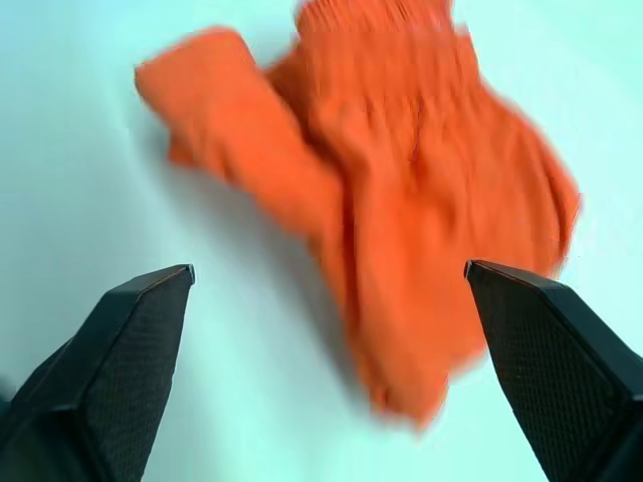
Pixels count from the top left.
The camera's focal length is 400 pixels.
Input: With the surface at (415,378) as zero, what's the depth of the surface at (281,360)? Measure in centimeters. Number only.
Output: 3.9
Input: Tell me how far into the scene the surface at (452,170) sits, measured from the camera. Measure in centimeters. Number only.
Output: 17.5
Input: The surface at (248,162) vs the surface at (158,381), which is nearer the lens?
Output: surface at (158,381)
Input: Which sits closer to the camera, the surface at (519,206) or the surface at (101,350), in this frame?
Output: surface at (101,350)
Input: Please estimate how far the surface at (281,360) lies from the surface at (452,170). Measure in centimeters. Number only.
Output: 11.6
